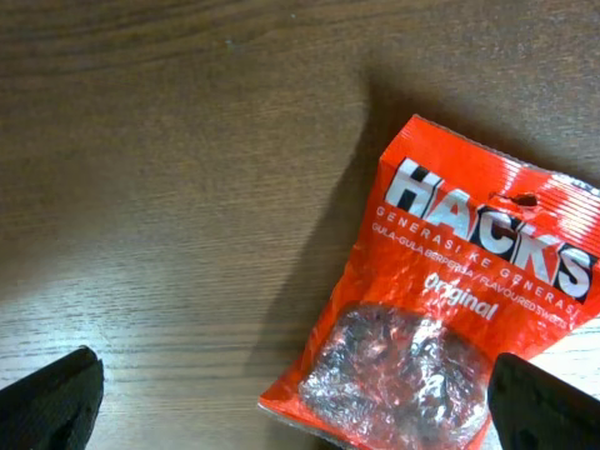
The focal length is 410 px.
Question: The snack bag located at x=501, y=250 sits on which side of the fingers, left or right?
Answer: right

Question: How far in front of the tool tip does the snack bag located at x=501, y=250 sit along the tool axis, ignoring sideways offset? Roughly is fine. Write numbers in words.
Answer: seven centimetres

